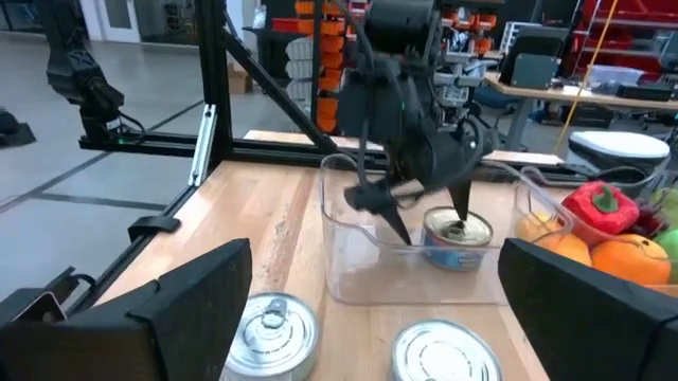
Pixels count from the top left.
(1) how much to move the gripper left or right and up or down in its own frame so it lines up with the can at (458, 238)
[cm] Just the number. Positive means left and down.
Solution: (-12.9, 13.9)
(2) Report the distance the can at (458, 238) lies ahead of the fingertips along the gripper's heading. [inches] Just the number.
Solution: 10.5
